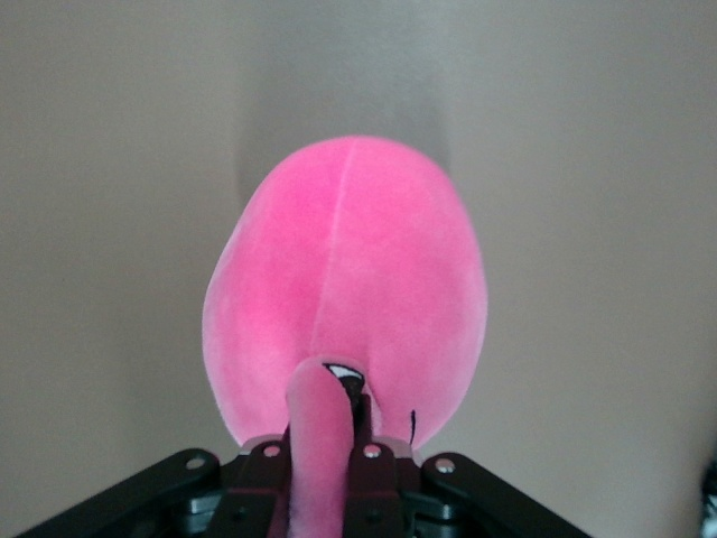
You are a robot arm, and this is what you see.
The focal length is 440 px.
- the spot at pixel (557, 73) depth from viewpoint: 303 millimetres.
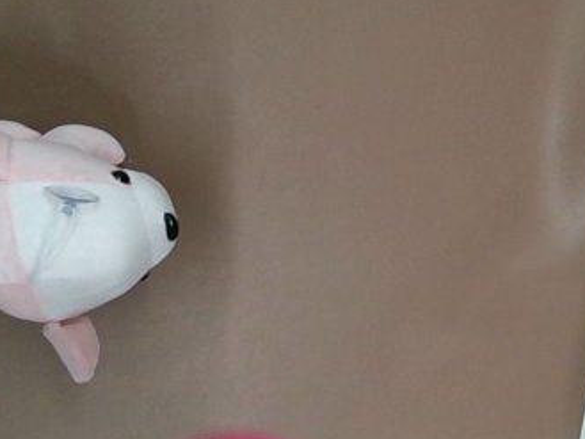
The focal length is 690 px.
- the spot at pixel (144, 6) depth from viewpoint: 471 millimetres.
